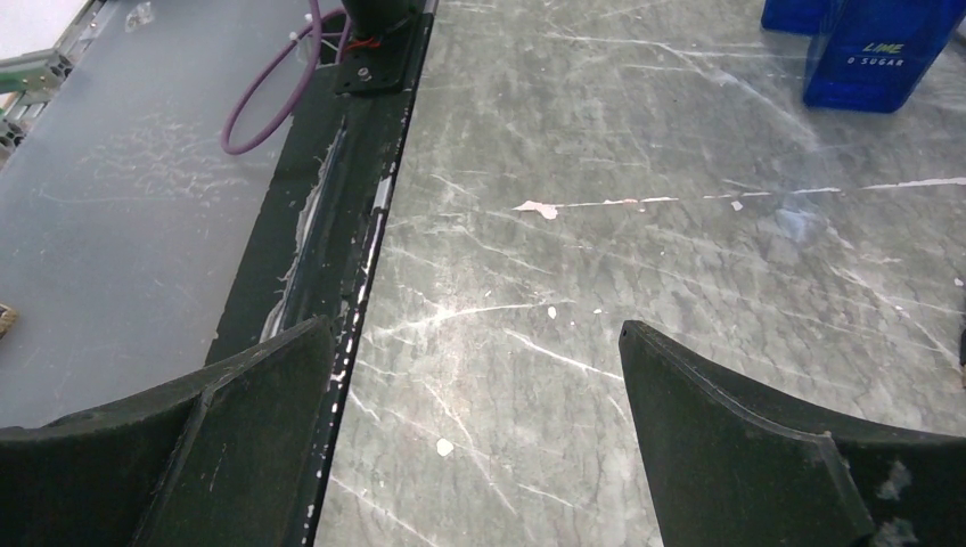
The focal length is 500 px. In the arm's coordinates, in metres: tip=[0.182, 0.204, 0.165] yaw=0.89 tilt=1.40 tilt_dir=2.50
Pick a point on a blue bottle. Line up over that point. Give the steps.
Blue bottle: at (879, 40)
Spot straight below the gripper: (544, 439)
Offset right in the image ≈ 0.223 m
Offset up in the image ≈ 0.212 m
Image right, in the arm's axes = (cos(yaw), sin(yaw)) = (cos(0.89), sin(0.89)) = (0.629, 0.777)
Image up, in the arm's axes = (-sin(yaw), cos(yaw)) = (-0.777, 0.629)
Move = offset right · image right + offset up · image up = 0.223 · (0.629, 0.777) + 0.212 · (-0.777, 0.629) = (-0.024, 0.307) m
New position = tip + move = (0.182, 0.204) + (-0.024, 0.307) = (0.158, 0.511) m
Distance to move = √((-0.024)² + 0.307²) = 0.308 m
Lined up to begin with (within 0.02 m)? 0.308 ≥ 0.02, so no
